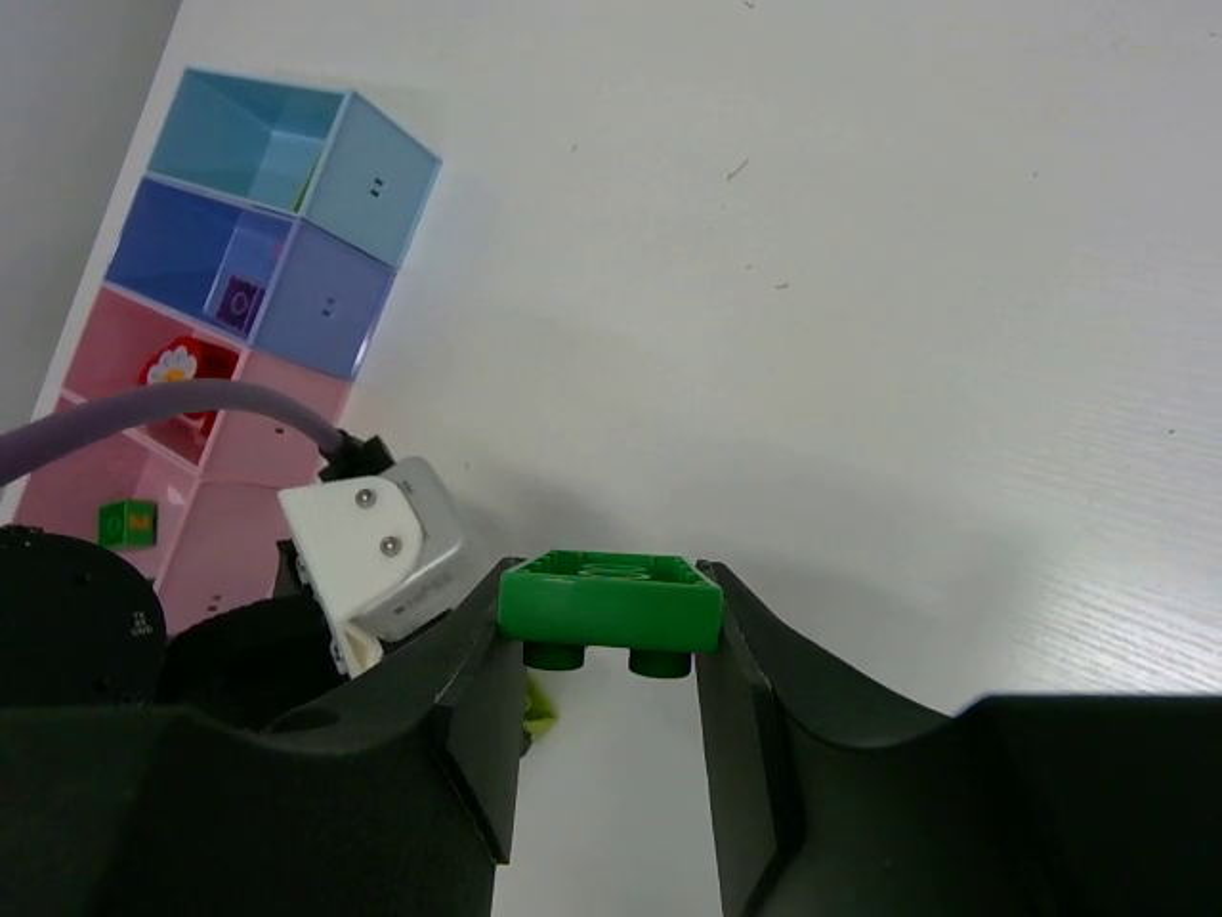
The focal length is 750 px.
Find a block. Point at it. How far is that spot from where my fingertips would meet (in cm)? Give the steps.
Where the fingertips would meet: at (610, 577), depth: about 14.9 cm
Block: at (128, 520), depth: about 49.8 cm
Ahead = object depth - fingertip depth = 49.8 - 14.9 = 34.9 cm
Right of the fingertips: about -33.0 cm
Down from the fingertips: about 1.4 cm
Distance = sqrt(ahead^2 + right^2 + down^2) = sqrt(34.9^2 + (-33.0)^2 + 1.4^2) = 48.1 cm
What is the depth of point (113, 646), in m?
0.17
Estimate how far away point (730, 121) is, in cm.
38.0
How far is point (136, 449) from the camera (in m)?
0.52
